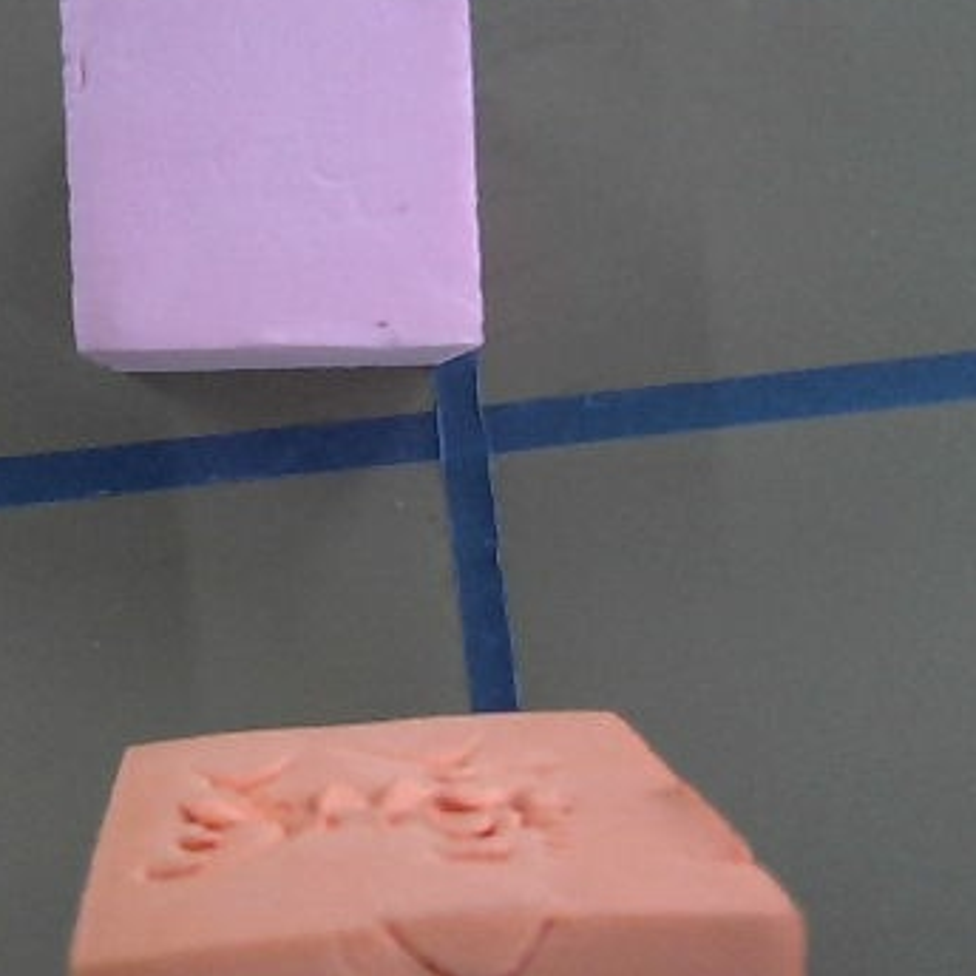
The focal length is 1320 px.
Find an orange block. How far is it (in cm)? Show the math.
Position in the image: (486, 915)
Opposite edges: (80, 913), (795, 913)
Apparent size = 795 - 80 = 715 px
Physical size: about 6.3 cm
Depth = focal length * physical size / apparent size = 1320 * 6.3 / 715 = 11.6 cm
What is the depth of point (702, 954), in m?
0.114
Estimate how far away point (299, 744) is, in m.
0.150
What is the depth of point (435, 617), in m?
0.260
